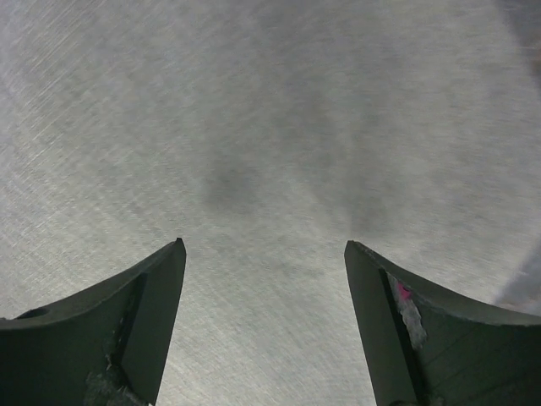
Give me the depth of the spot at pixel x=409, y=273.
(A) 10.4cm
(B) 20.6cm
(A)
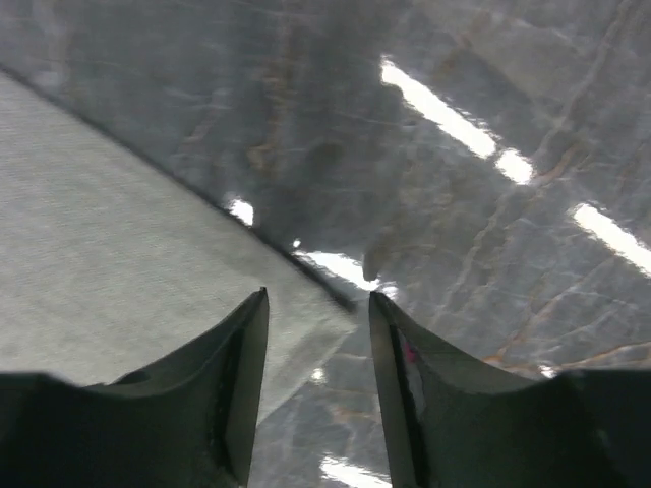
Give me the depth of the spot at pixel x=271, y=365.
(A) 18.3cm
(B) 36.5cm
(A)
